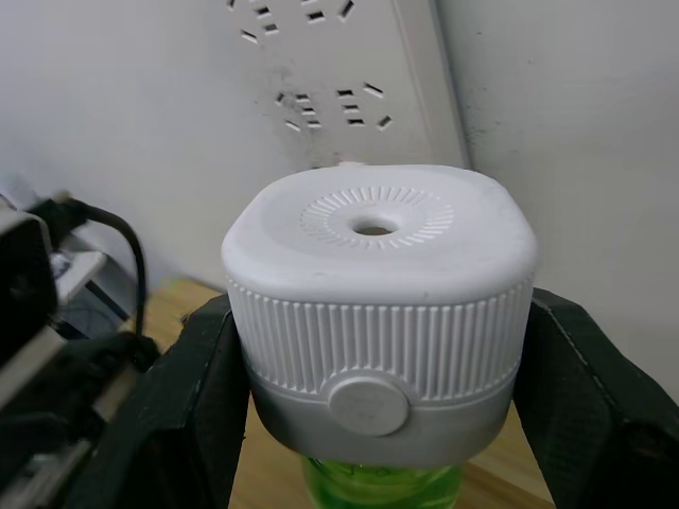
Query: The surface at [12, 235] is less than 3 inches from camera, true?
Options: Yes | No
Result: No
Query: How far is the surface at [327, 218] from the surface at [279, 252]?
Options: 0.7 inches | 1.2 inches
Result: 0.7 inches
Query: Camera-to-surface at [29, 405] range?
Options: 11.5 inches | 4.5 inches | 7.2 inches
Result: 4.5 inches
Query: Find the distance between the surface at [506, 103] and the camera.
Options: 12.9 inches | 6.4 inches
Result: 6.4 inches
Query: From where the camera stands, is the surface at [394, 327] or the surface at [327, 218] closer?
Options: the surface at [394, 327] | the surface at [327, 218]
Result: the surface at [394, 327]
